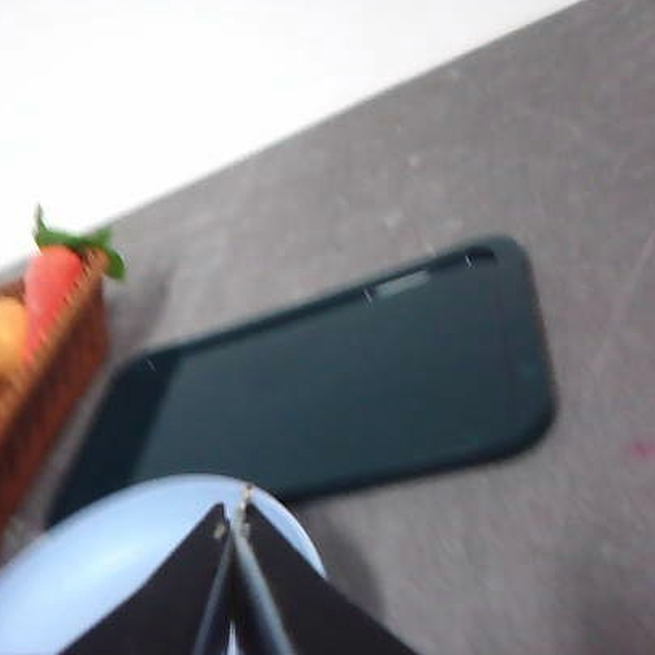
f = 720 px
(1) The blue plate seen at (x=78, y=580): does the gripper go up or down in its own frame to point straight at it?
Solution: down
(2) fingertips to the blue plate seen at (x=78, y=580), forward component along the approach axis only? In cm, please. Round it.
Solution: about 17 cm
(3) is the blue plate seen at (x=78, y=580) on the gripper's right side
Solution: no
